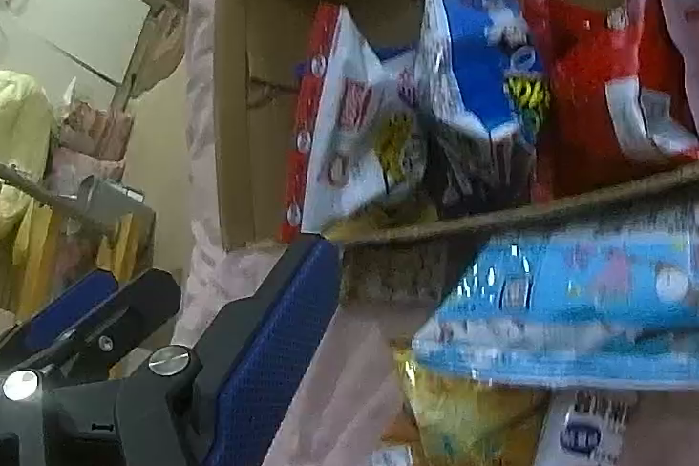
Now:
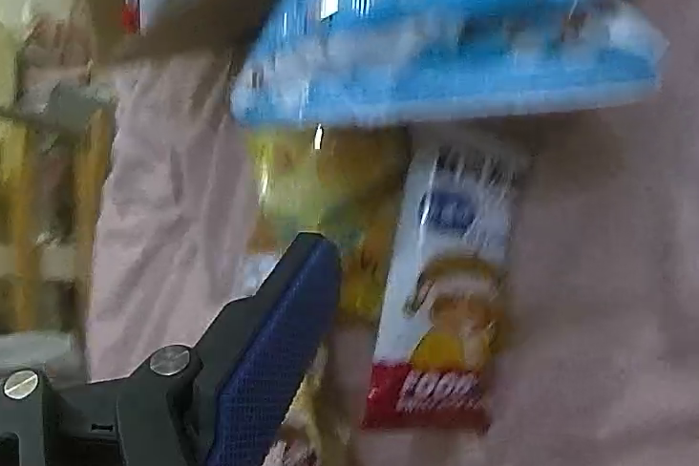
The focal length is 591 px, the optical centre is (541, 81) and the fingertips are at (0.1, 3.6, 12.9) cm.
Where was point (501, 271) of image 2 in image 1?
out of view
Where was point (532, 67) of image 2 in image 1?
[685, 358]
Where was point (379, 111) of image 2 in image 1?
[562, 379]
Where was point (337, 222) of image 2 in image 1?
[487, 440]
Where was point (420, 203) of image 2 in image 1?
[561, 431]
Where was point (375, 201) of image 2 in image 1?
[517, 423]
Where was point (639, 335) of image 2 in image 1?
out of view
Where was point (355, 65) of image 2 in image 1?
[547, 345]
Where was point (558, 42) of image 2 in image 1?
out of view
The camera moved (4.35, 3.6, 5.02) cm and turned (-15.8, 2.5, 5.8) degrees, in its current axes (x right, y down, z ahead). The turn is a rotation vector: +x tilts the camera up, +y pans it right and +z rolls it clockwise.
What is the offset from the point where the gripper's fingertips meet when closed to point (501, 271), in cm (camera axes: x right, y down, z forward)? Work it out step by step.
Match in image 1: out of view, so can't triangulate
Estimated depth ≈ 17.6 cm
Right of the camera ≈ -1.2 cm
Down from the camera ≈ 5.9 cm
From the fingertips = (right, down, depth) − fingertips = (-1.2, 5.9, 17.6) − (0.1, 3.6, 12.9) = (-1.3, 2.3, 4.7) cm
If I closed now, would that point be between the fingertips? no
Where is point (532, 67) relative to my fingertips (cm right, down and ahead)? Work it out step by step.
Match in image 1: (685, 358)
Lens distortion: too large to triangulate
Estimated depth ≈ 12.6 cm
Right of the camera = (x − centre x) × depth ÷ focal length = (532 − 541) × 12.6 ÷ 591 = -0.2 cm
Down from the camera = (y − centre y) × depth ÷ focal length = (67 − 81) × 12.6 ÷ 591 = -0.3 cm
From the fingertips = (right, down, depth) − fingertips = (-0.2, -0.3, 12.6) − (0.1, 3.6, 12.9) = (-0.3, -3.9, -0.3) cm
If I closed now, would that point be between the fingertips? no
